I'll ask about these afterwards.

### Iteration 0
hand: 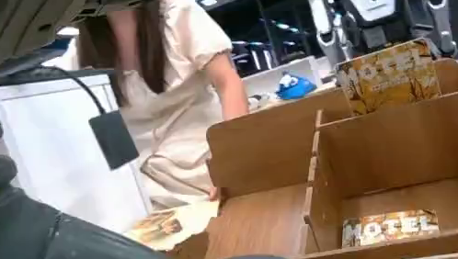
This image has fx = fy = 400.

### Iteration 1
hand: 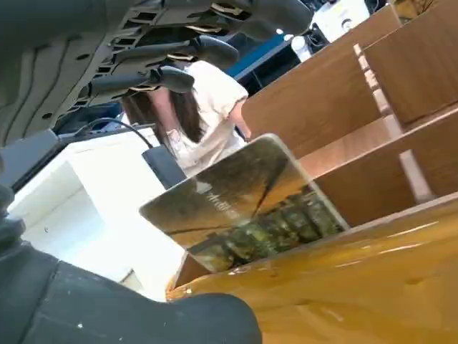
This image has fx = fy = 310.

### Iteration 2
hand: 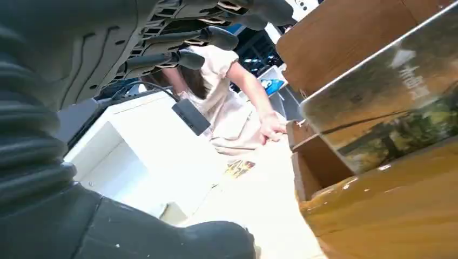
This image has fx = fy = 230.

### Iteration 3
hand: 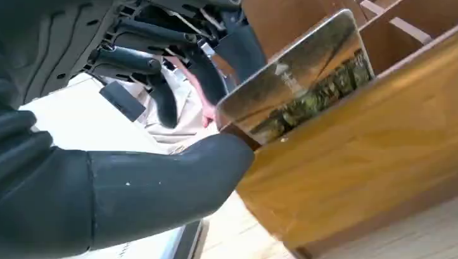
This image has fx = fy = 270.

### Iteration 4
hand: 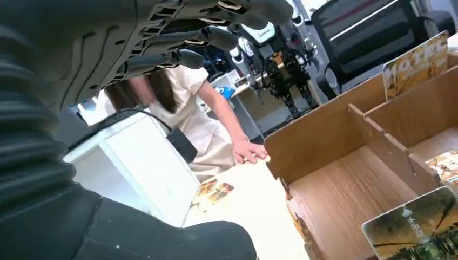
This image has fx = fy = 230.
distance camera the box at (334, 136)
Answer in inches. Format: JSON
{"value_in": 10.0}
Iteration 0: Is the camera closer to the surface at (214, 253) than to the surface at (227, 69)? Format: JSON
{"value": true}
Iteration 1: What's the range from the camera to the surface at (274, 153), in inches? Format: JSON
{"value_in": 3.0}
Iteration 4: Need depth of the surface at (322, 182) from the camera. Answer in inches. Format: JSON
{"value_in": 9.8}
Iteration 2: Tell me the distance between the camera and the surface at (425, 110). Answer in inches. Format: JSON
{"value_in": 2.4}
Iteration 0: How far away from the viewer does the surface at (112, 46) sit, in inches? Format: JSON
{"value_in": 36.0}
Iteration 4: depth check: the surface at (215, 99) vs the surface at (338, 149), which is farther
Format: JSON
{"value": "surface at (215, 99)"}
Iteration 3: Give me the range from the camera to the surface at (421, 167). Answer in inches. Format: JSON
{"value_in": 4.8}
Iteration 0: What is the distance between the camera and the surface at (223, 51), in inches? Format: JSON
{"value_in": 35.3}
